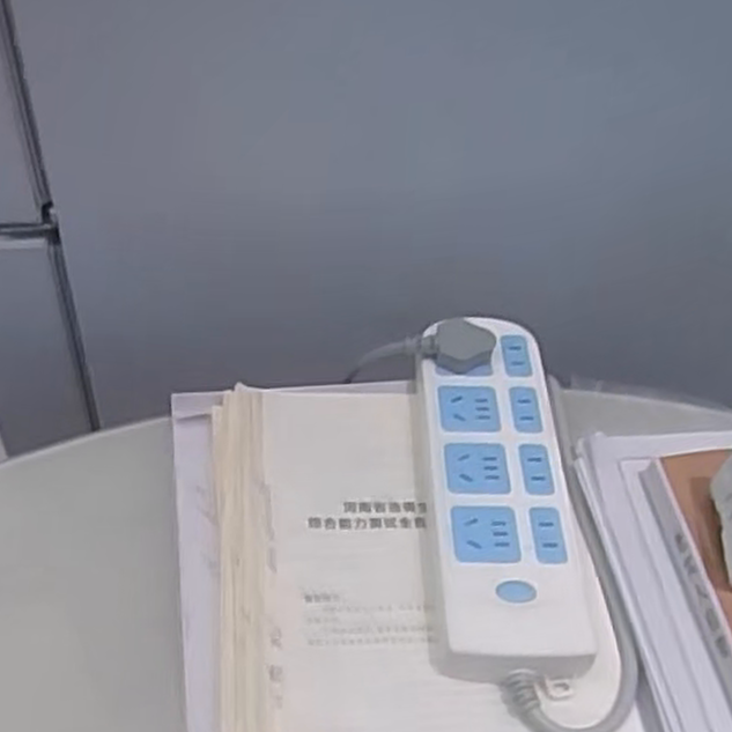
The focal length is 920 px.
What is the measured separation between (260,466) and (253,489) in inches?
0.61

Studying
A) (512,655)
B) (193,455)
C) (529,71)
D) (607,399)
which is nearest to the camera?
(512,655)

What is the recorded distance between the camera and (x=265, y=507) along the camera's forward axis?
19.89 inches

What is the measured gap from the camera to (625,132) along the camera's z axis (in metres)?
0.741

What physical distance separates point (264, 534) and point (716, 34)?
467mm

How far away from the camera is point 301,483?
0.515 meters

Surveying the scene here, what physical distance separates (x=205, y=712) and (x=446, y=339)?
0.825 feet

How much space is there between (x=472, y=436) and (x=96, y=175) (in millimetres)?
645

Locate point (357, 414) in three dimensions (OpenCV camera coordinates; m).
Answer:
(-0.005, 0.030, 0.563)

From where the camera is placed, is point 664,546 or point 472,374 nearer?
point 664,546

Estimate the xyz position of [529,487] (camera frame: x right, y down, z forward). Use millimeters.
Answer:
(88, 66, 500)

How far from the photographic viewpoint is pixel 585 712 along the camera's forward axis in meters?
0.445

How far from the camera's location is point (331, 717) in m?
0.434

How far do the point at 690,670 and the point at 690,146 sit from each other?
0.464 metres

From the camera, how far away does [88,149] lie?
3.255 feet

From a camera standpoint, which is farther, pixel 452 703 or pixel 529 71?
pixel 529 71

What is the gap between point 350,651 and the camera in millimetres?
458

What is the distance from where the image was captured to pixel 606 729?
44.0 centimetres

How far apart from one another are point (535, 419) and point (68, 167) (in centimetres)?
67.2

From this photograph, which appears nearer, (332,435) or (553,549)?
(553,549)

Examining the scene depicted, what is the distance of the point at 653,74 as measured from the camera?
0.687 meters

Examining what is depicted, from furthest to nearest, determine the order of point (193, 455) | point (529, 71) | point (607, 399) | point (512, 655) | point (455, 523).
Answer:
point (529, 71) → point (607, 399) → point (193, 455) → point (455, 523) → point (512, 655)

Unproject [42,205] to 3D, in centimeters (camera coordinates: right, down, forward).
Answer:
(-19.4, -9.6, 55.3)
